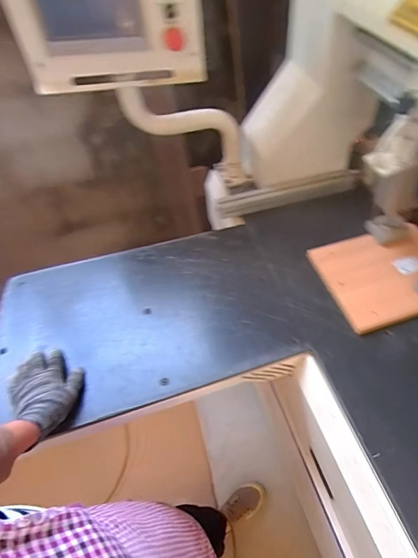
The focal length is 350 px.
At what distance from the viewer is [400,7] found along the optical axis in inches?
21.21

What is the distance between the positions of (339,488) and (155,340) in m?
0.532

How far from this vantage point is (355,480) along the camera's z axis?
55.2 centimetres

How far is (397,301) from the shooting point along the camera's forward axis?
721 millimetres

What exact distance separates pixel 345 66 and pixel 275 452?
1.274 m

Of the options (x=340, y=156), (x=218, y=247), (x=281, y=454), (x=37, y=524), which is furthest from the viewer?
(x=281, y=454)

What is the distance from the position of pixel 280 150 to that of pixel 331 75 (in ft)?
0.784

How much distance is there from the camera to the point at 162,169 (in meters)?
1.590

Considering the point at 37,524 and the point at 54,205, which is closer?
the point at 37,524

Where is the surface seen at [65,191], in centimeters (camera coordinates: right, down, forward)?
(-58.9, -36.4, 158.2)

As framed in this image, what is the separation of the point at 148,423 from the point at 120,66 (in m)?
1.159

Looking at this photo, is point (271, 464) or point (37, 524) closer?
point (37, 524)

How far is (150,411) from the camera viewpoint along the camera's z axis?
0.678 m

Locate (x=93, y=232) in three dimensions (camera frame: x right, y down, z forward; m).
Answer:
(-0.514, -0.209, 1.705)

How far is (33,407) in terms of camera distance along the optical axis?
605 millimetres

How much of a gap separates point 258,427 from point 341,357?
0.803 meters

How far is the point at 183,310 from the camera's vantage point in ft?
2.547

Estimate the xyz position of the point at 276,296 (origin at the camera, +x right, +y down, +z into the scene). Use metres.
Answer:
(0.157, 0.040, 0.778)

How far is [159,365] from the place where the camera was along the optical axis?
2.272ft

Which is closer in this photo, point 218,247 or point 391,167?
point 391,167

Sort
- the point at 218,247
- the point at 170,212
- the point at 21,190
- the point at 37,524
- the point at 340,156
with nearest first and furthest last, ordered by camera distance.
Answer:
the point at 37,524
the point at 218,247
the point at 340,156
the point at 21,190
the point at 170,212

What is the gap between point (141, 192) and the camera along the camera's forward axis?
165.1cm

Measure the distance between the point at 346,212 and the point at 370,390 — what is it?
0.475m
